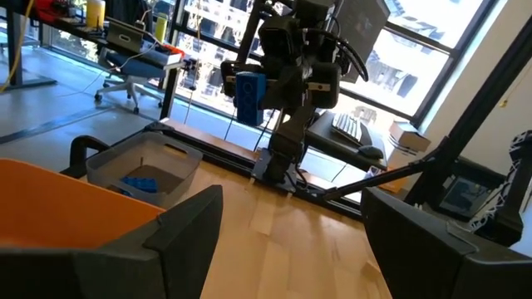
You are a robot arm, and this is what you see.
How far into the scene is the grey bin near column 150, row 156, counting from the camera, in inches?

Around 24.5 in

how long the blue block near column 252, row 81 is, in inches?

Around 2.8 in

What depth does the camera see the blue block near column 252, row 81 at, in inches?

Around 13.4 in

